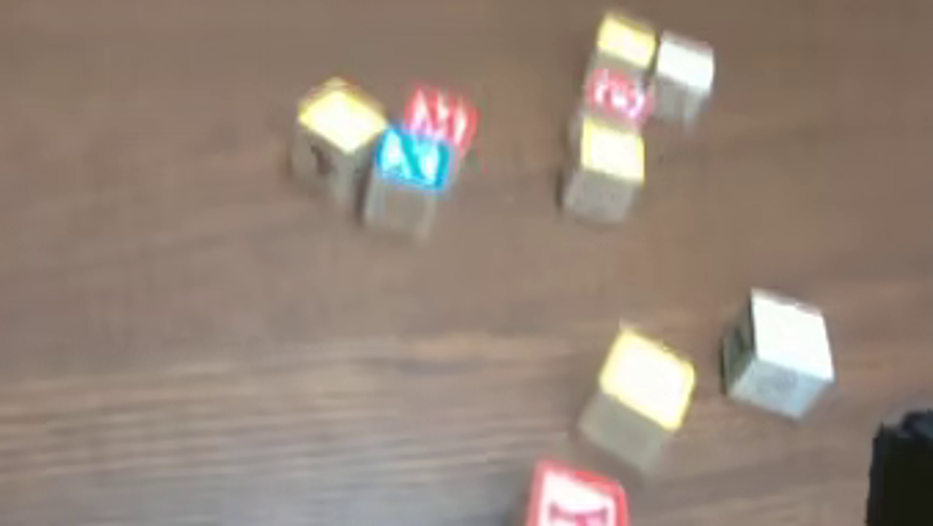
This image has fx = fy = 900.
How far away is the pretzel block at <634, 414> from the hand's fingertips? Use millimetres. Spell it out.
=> two hundred forty millimetres
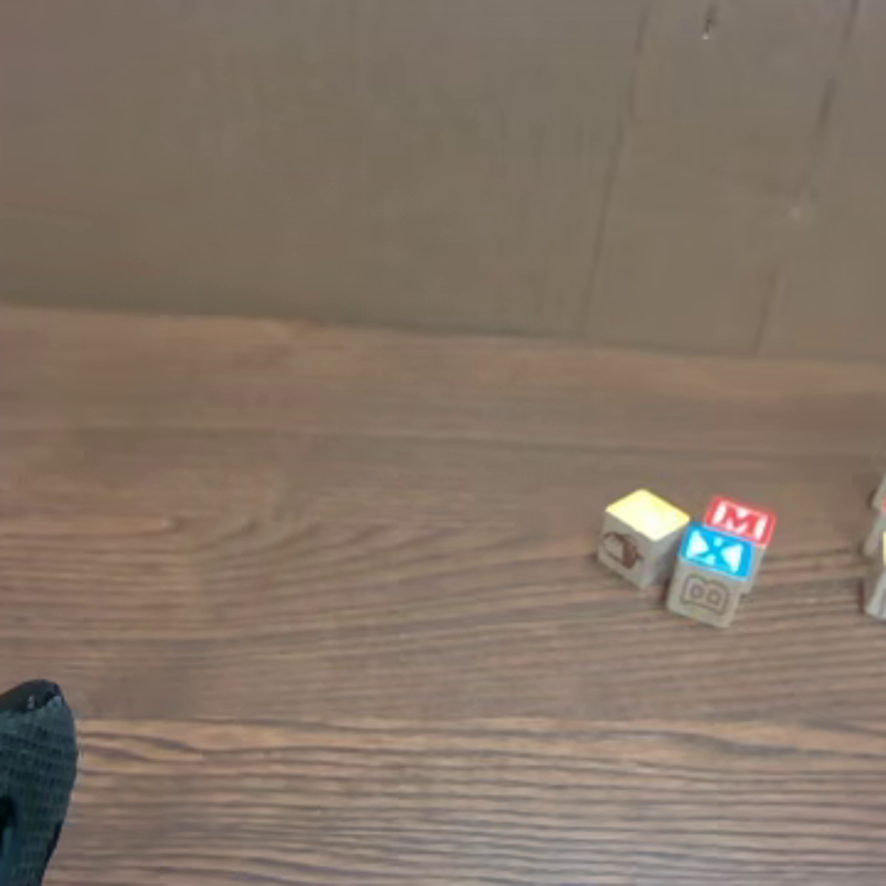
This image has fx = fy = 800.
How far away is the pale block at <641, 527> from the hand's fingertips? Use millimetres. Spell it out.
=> two hundred eighty-seven millimetres
